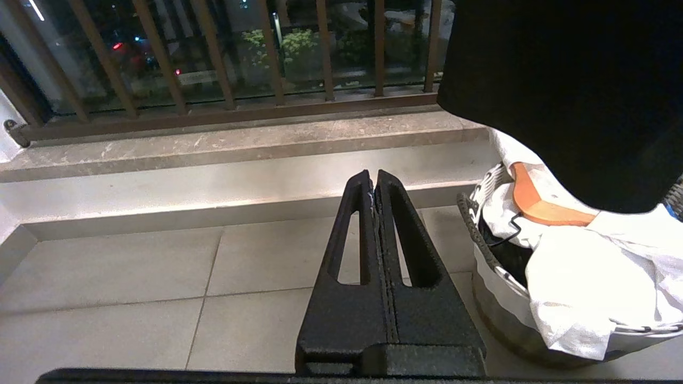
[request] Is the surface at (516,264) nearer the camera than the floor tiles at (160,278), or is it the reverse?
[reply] The surface at (516,264) is nearer the lens.
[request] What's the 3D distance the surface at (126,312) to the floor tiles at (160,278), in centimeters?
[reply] Around 10.9 centimeters.
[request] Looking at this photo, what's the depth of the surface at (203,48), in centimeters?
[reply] The surface at (203,48) sits about 81.7 centimeters away.
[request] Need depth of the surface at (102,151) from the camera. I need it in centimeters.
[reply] It's 89.8 centimeters away.
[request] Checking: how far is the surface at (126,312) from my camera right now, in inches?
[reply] 33.6 inches.
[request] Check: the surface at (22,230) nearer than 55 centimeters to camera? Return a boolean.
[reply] False
